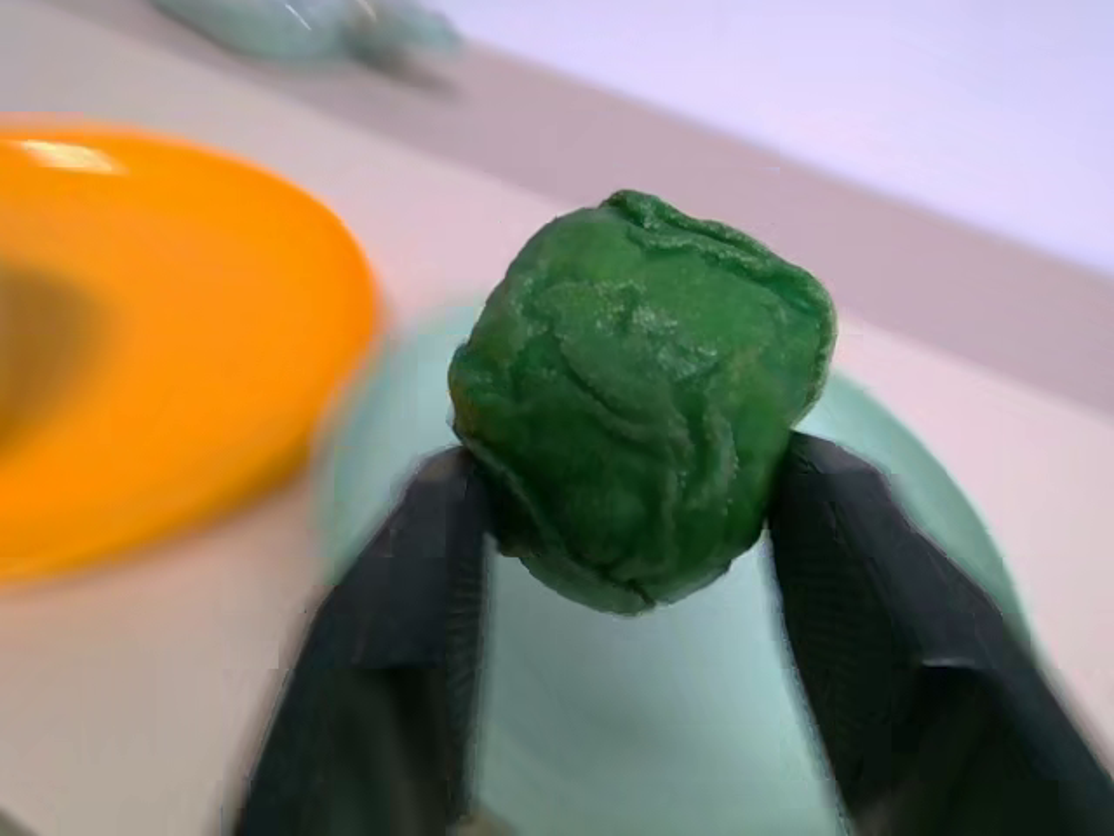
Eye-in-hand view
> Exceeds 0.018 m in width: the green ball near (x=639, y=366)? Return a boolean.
true
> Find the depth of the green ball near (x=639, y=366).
8.0 cm
